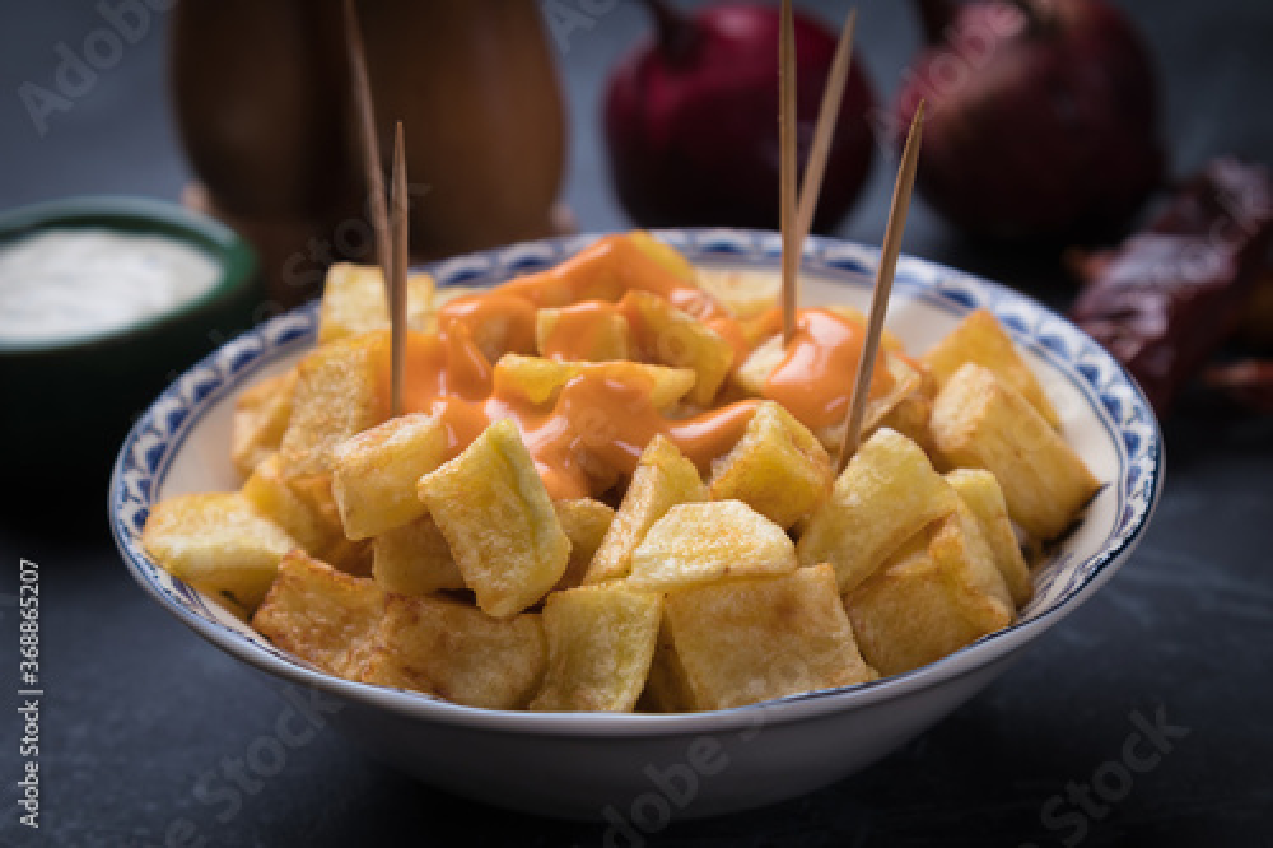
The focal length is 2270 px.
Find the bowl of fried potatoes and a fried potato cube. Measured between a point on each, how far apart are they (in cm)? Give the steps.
Bowl of fried potatoes: at (637, 513), depth ≈ 37.3 cm
Fried potato cube: at (762, 640), depth ≈ 36.2 cm
Offset across the image ≈ 2.8 cm
Depth offset = 37.3 − 36.2 = 1.1 cm
Total distance = √(offset across the image² + depth offset²) = √(2.8² + 1.1²) = 3.0 cm
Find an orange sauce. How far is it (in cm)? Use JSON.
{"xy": [619, 390], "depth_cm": 39.6}
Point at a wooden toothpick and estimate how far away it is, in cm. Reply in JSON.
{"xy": [882, 286], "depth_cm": 38.7}
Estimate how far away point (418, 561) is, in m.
0.378
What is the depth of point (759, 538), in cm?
35.7
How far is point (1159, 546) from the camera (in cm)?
48.5
